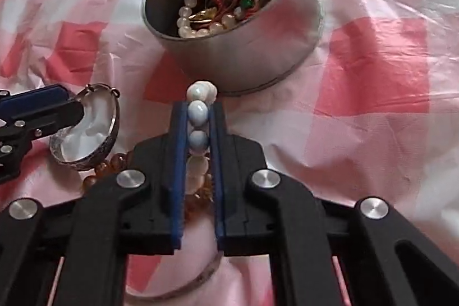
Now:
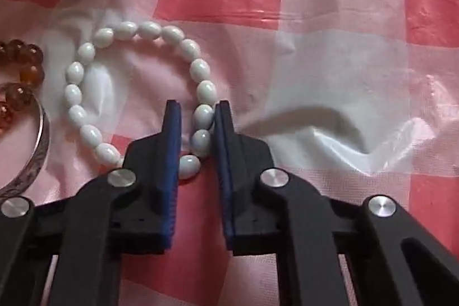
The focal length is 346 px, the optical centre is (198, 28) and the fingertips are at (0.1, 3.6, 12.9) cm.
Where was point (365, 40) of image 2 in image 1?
out of view
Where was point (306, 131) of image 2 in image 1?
[452, 208]
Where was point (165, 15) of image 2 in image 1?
[326, 111]
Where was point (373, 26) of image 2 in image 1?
out of view
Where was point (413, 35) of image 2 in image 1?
out of view
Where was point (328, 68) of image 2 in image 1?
out of view
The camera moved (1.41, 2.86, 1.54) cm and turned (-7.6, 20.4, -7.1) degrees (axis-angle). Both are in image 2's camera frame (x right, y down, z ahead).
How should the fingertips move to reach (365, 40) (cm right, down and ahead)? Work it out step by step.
Same point in image 1: out of view, so can't triangulate
Depth by eye ≈ 12.3 cm
Right of the camera ≈ 6.5 cm
Down from the camera ≈ 0.5 cm
From the fingertips = (right, down, depth) − fingertips = (6.5, 0.5, 12.3) − (0.1, 3.6, 12.9) = (6.4, -3.1, -0.6) cm
Would closing now pinch that exact spot? no
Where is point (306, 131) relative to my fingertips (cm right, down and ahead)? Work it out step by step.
Same point in image 1: (452, 208)
Lens distortion: too large to triangulate
Depth by eye ≈ 11.0 cm
Right of the camera ≈ 3.7 cm
Down from the camera ≈ 3.5 cm
From the fingertips = (right, down, depth) − fingertips = (3.7, 3.5, 11.0) − (0.1, 3.6, 12.9) = (3.6, -0.1, -1.9) cm
Would closing now pinch that exact spot? maybe
